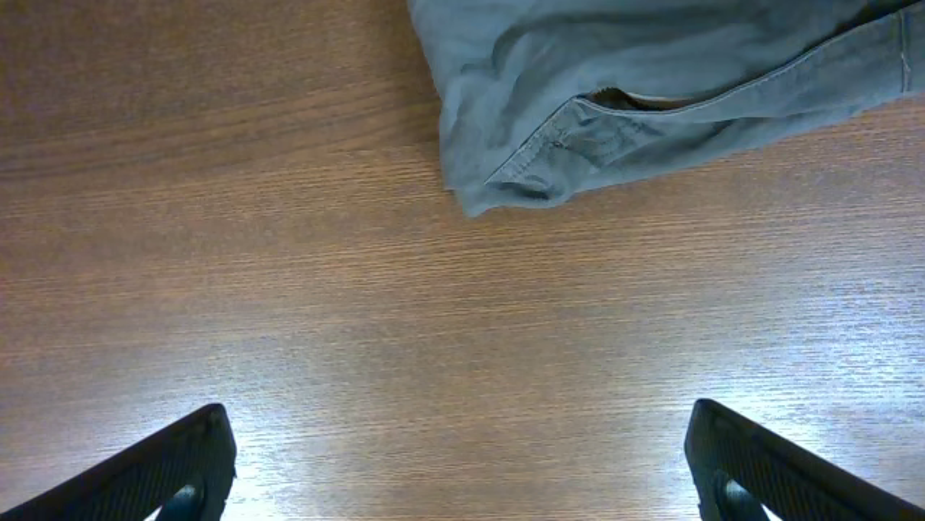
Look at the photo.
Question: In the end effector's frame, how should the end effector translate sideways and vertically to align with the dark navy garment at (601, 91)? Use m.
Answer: Move the gripper 0.060 m right and 0.049 m up.

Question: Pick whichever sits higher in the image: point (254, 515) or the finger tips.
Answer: In the image, the finger tips appear higher than point (254, 515).

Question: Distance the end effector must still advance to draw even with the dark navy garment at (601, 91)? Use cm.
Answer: Approximately 14.3 cm.

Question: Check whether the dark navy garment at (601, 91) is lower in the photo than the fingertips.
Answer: No.

